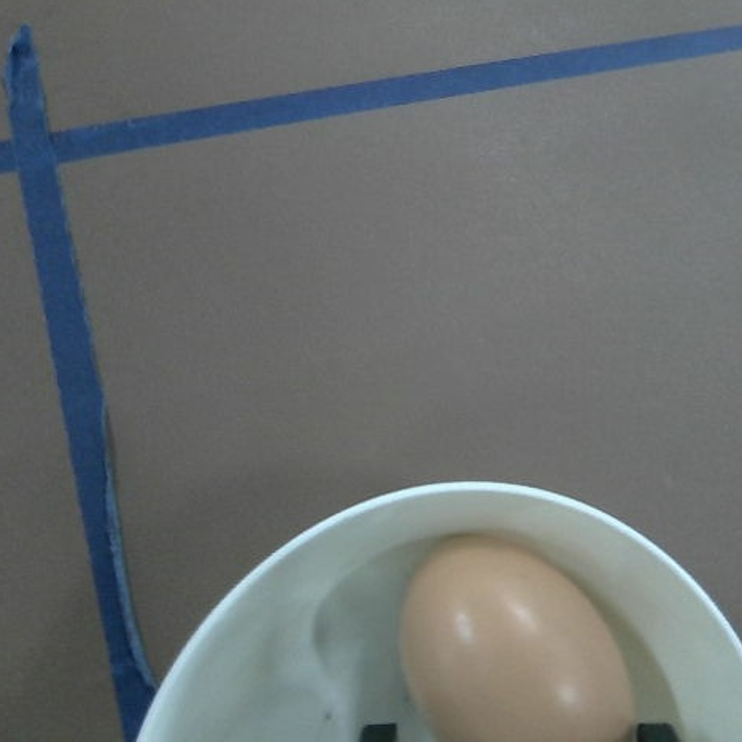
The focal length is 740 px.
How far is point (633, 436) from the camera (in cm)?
20.5
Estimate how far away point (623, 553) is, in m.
0.159
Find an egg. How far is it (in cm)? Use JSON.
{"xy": [513, 647], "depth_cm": 14.6}
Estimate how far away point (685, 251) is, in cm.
22.6
